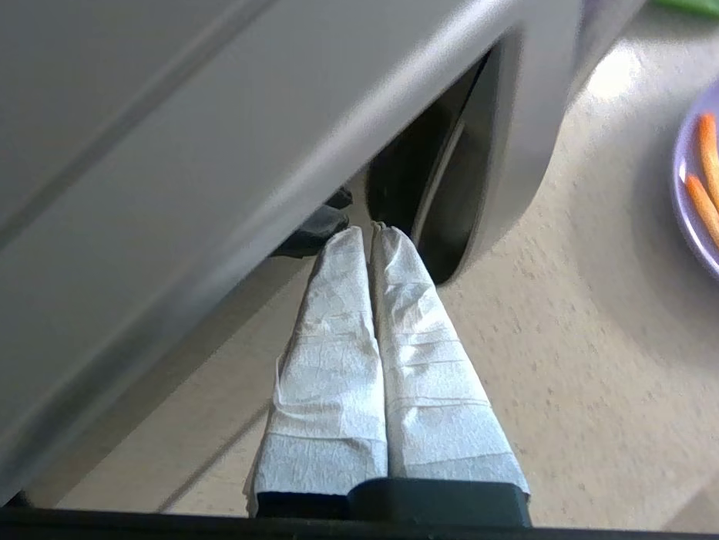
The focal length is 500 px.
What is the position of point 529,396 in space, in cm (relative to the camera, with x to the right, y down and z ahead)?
(10.6, 8.0, 32.4)

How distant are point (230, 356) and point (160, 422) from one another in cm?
6.4

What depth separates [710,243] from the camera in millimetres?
343

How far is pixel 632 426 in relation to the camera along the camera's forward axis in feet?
1.05

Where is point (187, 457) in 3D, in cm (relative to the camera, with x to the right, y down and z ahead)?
(-11.4, 12.4, 31.9)

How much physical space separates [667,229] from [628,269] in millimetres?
41

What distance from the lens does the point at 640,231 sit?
0.35 m

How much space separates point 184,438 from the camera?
319 mm

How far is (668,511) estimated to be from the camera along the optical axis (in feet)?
1.04

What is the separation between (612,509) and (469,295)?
0.15 m

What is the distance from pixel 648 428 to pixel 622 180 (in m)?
0.16

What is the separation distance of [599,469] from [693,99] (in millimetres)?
260

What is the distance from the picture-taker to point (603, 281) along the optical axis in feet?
1.12

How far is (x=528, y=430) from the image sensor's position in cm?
32.0

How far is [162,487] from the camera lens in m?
0.32

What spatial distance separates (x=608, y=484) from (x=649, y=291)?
0.12 meters

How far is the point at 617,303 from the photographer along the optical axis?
1.108 ft

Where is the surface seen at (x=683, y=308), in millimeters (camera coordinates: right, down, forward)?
(210, 25, 340)
